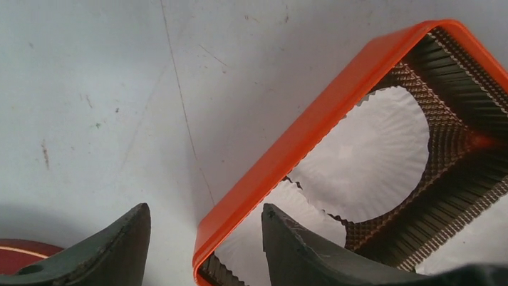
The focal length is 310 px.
Hey, is the white paper liner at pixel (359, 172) off to the left of your fingertips? (yes/no)
No.
The white paper liner doesn't move. Which direction in the frame, up or down, does the orange box at pixel (388, 48) have to travel to reach it?
Down.
Assuming the camera doesn't move, which way should the orange box at pixel (388, 48) be pushed sideways so it sits in the horizontal centre of the image?
Left.
